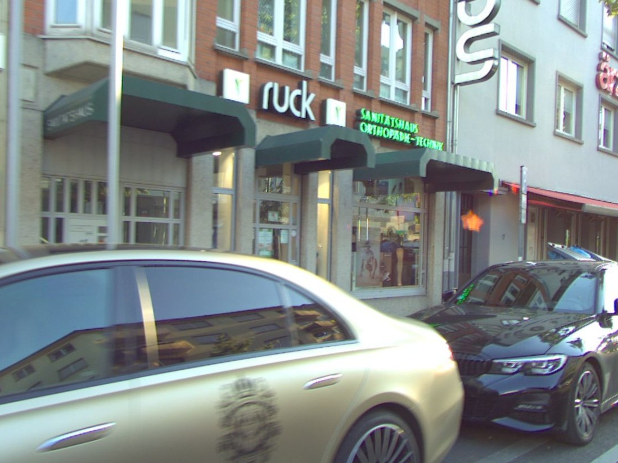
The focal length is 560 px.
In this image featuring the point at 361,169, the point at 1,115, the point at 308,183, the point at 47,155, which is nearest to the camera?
the point at 1,115

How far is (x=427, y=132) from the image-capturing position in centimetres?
1157

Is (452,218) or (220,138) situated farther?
(452,218)

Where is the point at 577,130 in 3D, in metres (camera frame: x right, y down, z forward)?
(7.84, -2.87, 17.72)

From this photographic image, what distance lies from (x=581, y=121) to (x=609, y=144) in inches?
105

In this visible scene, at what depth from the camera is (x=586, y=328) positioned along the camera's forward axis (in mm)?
4890

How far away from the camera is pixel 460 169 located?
11.0 metres

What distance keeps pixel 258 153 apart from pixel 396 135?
3.21m

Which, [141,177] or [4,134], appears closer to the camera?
[4,134]

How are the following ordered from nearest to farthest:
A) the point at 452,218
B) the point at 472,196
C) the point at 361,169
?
the point at 361,169, the point at 452,218, the point at 472,196

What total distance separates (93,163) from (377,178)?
560cm

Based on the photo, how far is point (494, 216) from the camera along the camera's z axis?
1369 cm

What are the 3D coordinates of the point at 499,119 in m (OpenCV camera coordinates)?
(4.36, -2.49, 13.73)

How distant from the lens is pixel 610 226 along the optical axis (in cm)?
2022

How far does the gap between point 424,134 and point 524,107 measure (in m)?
5.44

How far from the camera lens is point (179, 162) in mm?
7300

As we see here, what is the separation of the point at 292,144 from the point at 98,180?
2610 millimetres

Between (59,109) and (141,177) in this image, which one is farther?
(141,177)

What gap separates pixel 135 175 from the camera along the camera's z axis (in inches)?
269

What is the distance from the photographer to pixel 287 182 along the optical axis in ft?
30.8

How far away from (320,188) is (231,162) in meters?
2.12

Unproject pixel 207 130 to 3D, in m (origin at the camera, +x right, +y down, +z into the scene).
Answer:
(-1.25, -1.20, 6.81)

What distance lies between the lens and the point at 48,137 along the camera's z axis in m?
6.03
